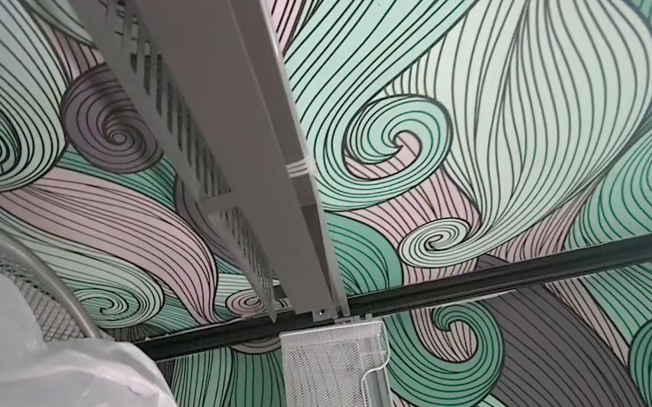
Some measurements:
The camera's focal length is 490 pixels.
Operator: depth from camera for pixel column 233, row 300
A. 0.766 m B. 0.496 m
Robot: A. 0.766 m
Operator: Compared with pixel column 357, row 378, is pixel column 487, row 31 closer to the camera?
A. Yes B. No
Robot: A. Yes
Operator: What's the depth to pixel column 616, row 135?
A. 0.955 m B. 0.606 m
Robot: B. 0.606 m
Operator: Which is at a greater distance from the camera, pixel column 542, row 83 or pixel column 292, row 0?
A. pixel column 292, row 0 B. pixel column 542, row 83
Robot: B. pixel column 542, row 83
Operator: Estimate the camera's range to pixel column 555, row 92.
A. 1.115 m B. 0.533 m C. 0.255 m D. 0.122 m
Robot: B. 0.533 m
